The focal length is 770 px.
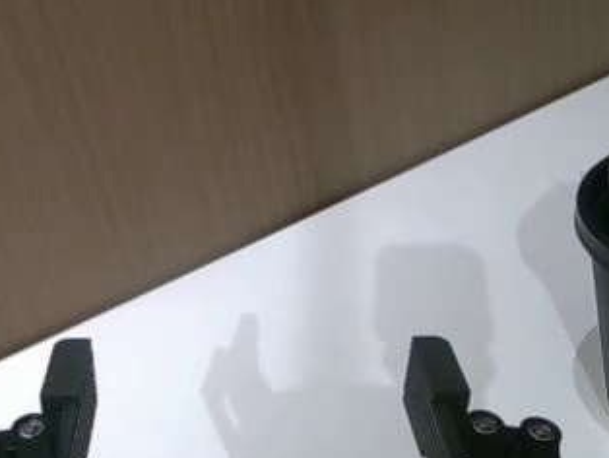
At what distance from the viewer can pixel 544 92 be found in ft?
1.74

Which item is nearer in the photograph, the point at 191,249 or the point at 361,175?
the point at 191,249

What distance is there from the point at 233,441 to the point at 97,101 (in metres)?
0.17

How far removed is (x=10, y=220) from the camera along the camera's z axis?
35.8cm

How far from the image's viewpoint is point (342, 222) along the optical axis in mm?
442

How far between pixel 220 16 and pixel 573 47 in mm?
269

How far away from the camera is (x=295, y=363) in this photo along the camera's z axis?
13.77 inches

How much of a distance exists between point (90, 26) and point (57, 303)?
0.14 m

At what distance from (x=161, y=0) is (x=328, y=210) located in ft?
0.53

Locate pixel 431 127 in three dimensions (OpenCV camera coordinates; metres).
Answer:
(0.078, -0.064, 0.486)

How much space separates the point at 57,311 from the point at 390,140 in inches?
8.72

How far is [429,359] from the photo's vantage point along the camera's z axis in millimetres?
182

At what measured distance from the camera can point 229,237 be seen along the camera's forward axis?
0.43m

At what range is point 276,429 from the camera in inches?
12.55

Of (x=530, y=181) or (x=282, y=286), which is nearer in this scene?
(x=282, y=286)

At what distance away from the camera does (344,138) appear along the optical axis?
452mm

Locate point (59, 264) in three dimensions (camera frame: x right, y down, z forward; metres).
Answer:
(-0.126, 0.019, 0.382)

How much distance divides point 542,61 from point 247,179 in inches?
8.84

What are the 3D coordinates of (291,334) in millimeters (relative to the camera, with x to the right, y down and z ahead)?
(-7, 50, 367)

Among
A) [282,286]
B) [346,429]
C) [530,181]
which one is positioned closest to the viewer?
[346,429]

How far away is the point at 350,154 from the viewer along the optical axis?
0.46m

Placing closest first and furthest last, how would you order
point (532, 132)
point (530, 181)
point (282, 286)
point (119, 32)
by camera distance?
point (119, 32), point (282, 286), point (530, 181), point (532, 132)
